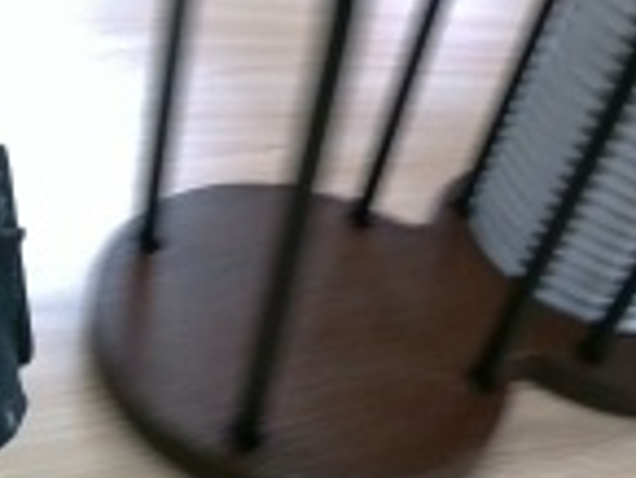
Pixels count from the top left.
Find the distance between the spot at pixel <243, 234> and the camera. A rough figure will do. 260 mm.
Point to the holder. <331, 370>
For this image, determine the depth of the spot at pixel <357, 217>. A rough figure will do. 276 mm.
